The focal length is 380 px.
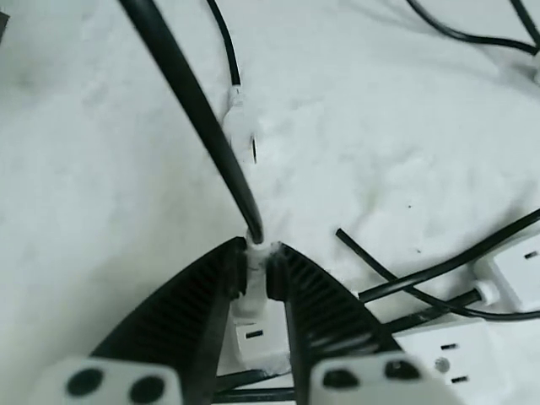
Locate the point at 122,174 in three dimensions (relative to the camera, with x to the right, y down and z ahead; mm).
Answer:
(-83, -15, 205)

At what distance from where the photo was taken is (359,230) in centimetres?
19.7

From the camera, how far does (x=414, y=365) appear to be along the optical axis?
78 mm

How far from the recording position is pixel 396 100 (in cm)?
23.7

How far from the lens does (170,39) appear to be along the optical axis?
0.069 meters

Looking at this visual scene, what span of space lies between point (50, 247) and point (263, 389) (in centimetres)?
12.1

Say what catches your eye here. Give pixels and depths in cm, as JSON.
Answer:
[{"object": "white outlet block", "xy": [448, 354], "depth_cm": 15.2}, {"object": "white two-prong plug", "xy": [252, 295], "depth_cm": 13.8}]

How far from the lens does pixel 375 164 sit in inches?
8.49

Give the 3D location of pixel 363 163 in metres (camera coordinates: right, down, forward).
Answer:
(0.048, -0.022, 0.216)

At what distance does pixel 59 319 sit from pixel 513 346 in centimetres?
20.7

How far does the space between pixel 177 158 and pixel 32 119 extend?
8.7cm

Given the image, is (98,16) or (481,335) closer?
(481,335)

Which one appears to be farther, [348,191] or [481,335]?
[348,191]

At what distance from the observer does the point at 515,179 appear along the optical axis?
0.709 feet

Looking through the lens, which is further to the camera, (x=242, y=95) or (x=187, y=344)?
(x=242, y=95)

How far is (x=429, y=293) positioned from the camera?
0.185 metres

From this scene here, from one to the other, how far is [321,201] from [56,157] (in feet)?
0.477

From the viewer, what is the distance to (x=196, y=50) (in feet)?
0.806
